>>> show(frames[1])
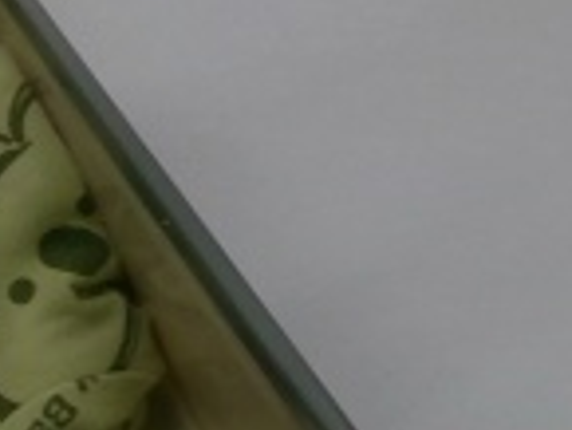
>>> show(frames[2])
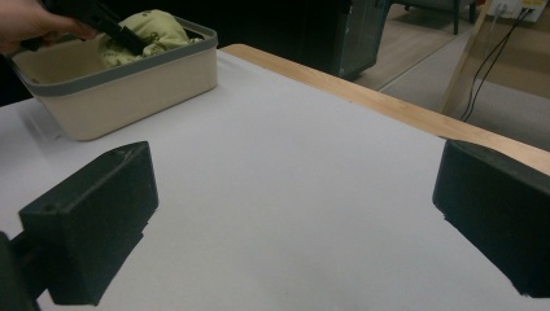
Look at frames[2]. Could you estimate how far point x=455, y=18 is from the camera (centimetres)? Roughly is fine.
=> 289 cm
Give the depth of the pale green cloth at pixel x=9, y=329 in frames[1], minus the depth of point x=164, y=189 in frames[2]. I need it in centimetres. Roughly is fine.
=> -13 cm
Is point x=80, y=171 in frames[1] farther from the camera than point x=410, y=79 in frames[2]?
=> No
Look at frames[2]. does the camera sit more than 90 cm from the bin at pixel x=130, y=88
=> No
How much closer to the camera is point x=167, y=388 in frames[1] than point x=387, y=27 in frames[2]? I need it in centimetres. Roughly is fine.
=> 276 cm
